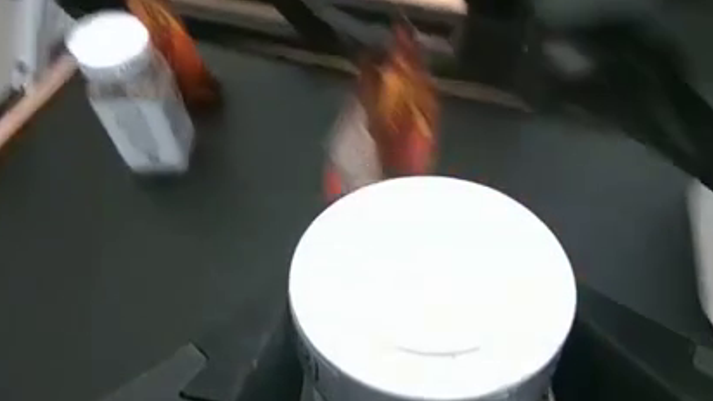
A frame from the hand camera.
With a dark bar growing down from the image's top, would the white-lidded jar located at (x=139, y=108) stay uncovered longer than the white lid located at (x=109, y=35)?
Yes.
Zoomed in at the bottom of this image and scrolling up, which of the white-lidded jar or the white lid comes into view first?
The white-lidded jar.
